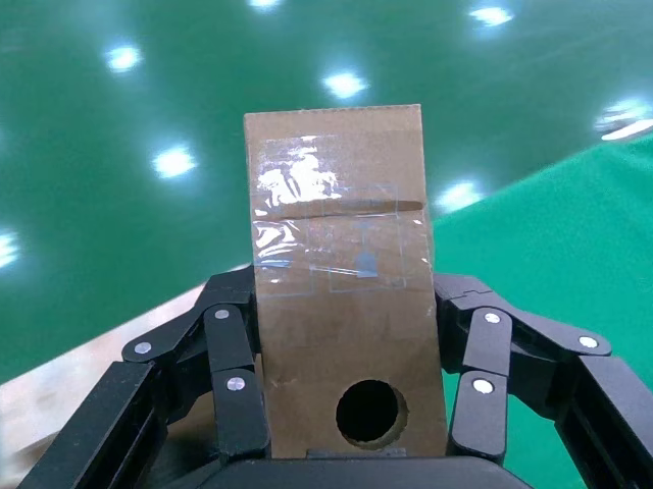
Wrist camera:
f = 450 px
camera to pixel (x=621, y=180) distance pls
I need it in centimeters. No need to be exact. 64
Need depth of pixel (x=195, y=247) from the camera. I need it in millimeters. 637
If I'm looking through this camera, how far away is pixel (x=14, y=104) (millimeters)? 743
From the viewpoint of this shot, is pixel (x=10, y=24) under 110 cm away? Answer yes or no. Yes
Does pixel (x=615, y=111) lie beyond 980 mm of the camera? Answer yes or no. No
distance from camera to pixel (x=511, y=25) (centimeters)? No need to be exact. 77
